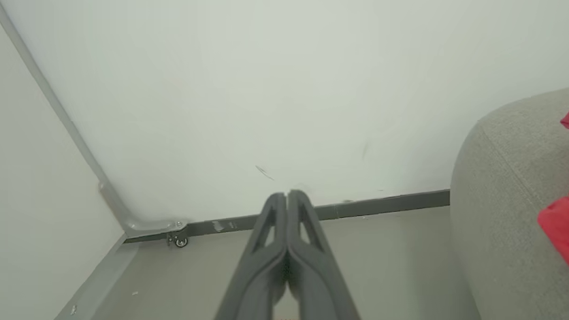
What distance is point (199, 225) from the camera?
3.351 feet

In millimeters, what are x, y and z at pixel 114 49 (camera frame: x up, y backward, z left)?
(257, -826, 399)

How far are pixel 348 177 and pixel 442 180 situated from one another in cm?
21.7

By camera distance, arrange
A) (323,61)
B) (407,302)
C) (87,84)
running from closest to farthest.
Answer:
(407,302) → (323,61) → (87,84)

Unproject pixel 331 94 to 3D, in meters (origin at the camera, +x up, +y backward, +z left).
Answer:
(0.140, -0.777, -0.102)

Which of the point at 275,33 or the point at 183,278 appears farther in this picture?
the point at 183,278

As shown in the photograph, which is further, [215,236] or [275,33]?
[215,236]

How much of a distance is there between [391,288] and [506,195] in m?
0.38

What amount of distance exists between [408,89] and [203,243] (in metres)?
0.68

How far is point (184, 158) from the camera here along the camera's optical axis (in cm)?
92.8

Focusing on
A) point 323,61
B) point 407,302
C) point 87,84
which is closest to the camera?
point 407,302

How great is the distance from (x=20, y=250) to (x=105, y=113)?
398 mm

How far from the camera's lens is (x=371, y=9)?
689 mm

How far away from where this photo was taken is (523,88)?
0.70m

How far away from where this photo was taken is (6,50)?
818 mm

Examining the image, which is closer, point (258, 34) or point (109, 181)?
point (258, 34)

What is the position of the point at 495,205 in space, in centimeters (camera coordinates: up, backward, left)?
(-5.1, -38.6, -23.8)

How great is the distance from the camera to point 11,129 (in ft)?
2.54

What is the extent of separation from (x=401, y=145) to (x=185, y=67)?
0.53 m

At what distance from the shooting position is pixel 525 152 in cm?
38.3

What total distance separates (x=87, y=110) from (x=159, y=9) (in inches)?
13.90

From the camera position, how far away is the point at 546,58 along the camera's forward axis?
26.28 inches

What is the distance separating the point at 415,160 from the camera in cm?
81.1
